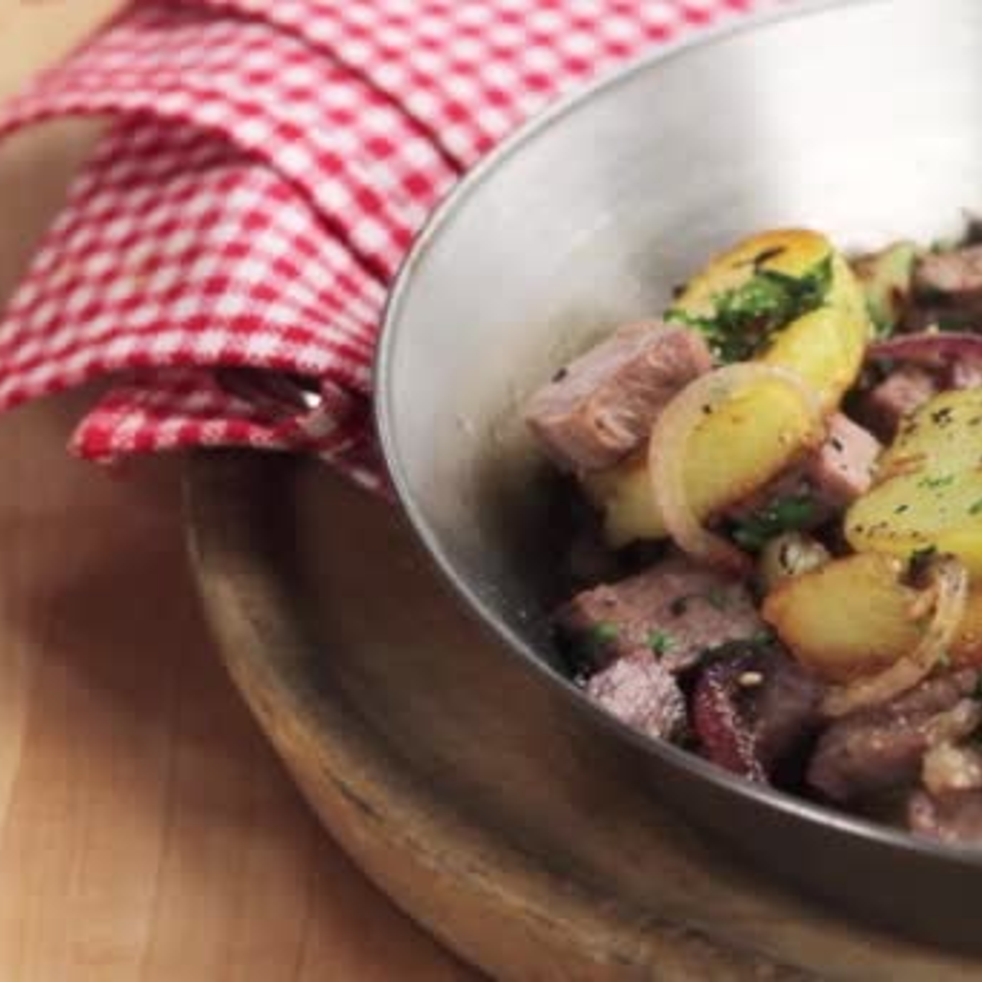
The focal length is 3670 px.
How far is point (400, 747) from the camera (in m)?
0.609
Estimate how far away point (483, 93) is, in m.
0.703
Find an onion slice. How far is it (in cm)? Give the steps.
Location: (681, 440)
Edges: (673, 541), (742, 363)
Apparent span = sqrt((742 - 673)^2 + (541 - 363)^2) = 191 px
Actual span ≈ 3.1 cm
Depth = focal length * actual span / apparent span = 3670 * 3.1 / 191 = 59.6 cm
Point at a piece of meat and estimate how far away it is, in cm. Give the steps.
Location: (661, 615)
Edges: (558, 627), (756, 607)
Apparent span = sqrt((756 - 558)^2 + (627 - 607)^2) = 199 px
Actual span ≈ 3.3 cm
Depth = focal length * actual span / apparent span = 3670 * 3.3 / 199 = 60.9 cm
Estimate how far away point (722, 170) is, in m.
0.683
